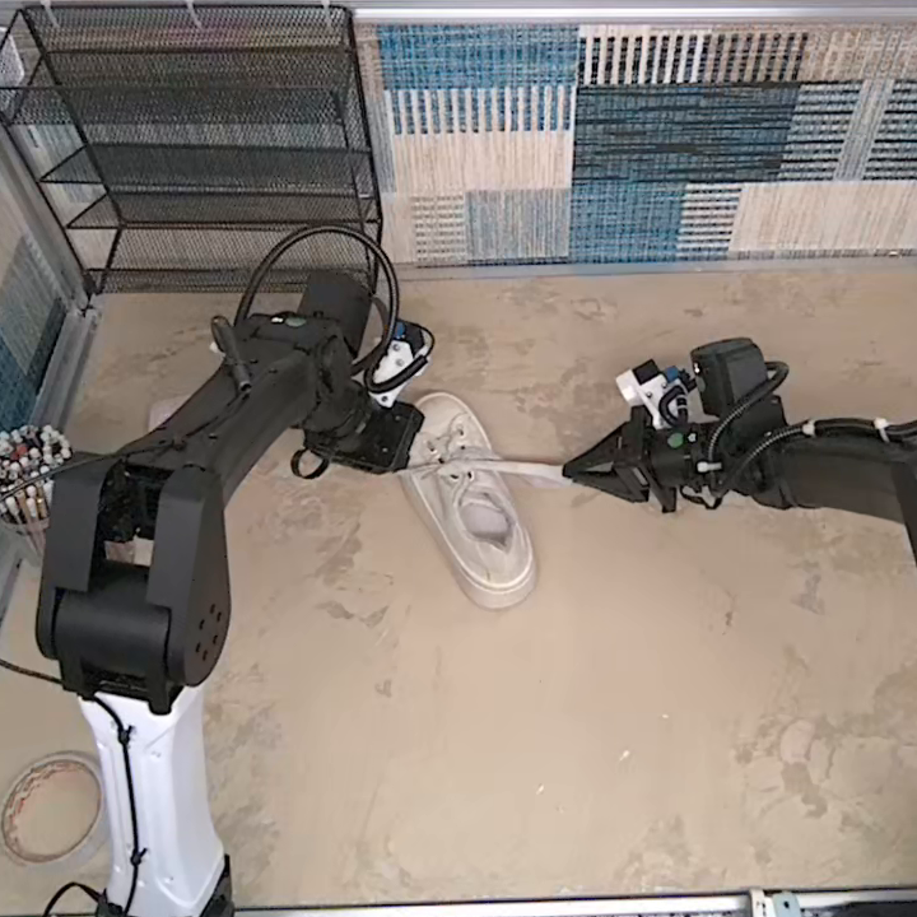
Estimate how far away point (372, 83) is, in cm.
105.9
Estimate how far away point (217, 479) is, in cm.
55.2
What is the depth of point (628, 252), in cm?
125.8
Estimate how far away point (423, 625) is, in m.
0.940
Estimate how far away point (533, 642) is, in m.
0.931
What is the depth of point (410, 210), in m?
1.192
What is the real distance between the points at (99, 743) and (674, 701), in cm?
50.4
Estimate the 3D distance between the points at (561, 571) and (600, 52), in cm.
54.9
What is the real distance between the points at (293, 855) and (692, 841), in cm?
33.4
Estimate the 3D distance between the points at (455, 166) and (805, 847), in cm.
78.6
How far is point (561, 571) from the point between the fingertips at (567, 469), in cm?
10.2
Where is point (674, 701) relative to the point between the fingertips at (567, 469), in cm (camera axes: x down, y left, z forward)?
20.1, -9.1, -9.2
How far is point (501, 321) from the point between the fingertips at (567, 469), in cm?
26.4
